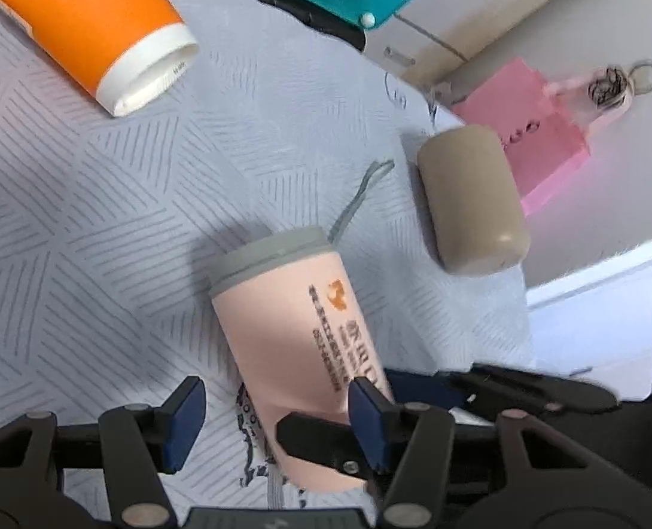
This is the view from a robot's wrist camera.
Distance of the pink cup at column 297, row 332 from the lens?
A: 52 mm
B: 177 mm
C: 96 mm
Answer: B: 177 mm
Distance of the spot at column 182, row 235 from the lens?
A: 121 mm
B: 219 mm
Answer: B: 219 mm
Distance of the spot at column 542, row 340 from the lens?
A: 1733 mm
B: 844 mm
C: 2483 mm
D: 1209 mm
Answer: D: 1209 mm
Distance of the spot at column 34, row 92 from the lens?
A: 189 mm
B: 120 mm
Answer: A: 189 mm
